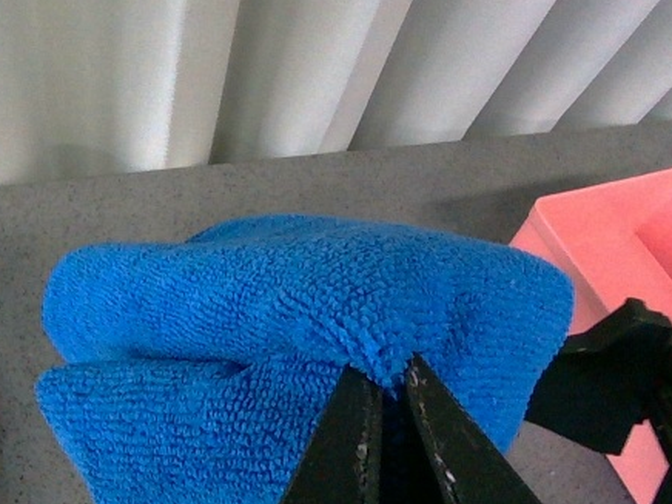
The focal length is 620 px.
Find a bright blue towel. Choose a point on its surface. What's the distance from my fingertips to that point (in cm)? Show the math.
Where the fingertips would meet: pixel (377, 377), depth ≈ 10.2 cm
Bright blue towel: pixel (205, 346), depth ≈ 12.4 cm
Forward = object depth - fingertip depth = 12.4 - 10.2 = 2.2 cm
Right of the fingertips ≈ -3.3 cm
Down from the fingertips ≈ -0.2 cm
Straight-line distance = √(forward² + right² + down²) = √(2.2² + (-3.3)² + (-0.2)²) = 4.0 cm
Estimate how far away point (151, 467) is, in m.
0.121
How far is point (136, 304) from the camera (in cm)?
13.6
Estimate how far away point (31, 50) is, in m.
0.452
